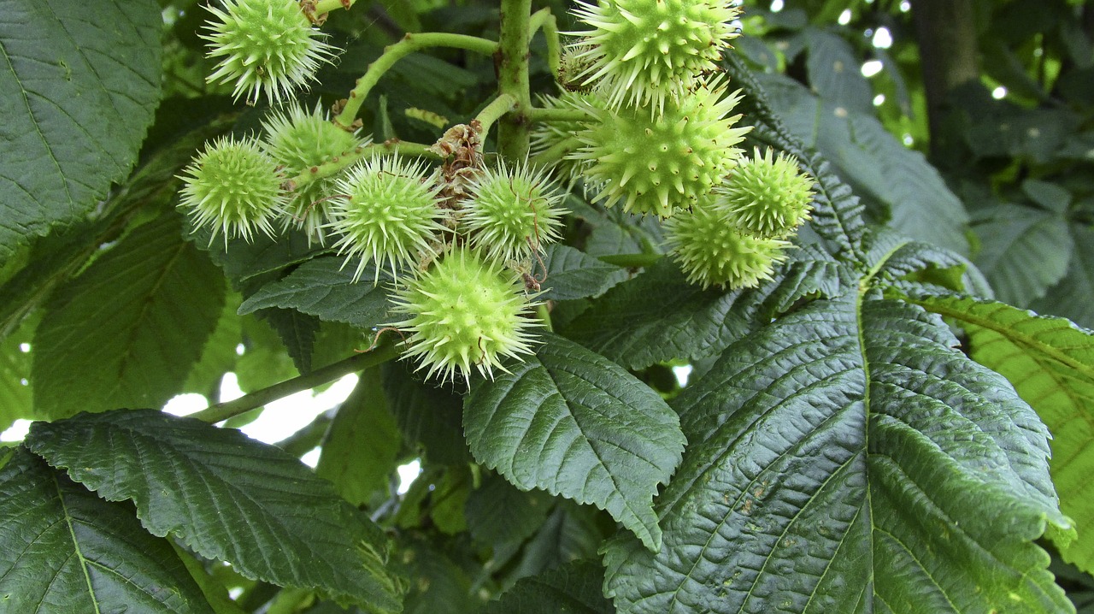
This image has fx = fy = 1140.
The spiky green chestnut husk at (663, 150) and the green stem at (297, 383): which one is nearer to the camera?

Of the spiky green chestnut husk at (663, 150) and the green stem at (297, 383), nearest the camera position is the spiky green chestnut husk.

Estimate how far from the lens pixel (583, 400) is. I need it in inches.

The distance from the camera to pixel (583, 400) is 11 inches.

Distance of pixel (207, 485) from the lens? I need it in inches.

The distance from the camera to pixel (207, 485) is 12 inches.

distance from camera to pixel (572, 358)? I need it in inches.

Seen from the camera, pixel (572, 358) lies at a depth of 12 inches.

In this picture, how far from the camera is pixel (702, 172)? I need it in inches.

Seen from the camera, pixel (702, 172) lies at a depth of 11 inches.

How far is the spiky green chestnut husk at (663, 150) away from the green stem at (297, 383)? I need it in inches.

As the crow flies, the spiky green chestnut husk at (663, 150) to the green stem at (297, 383) is 5 inches.

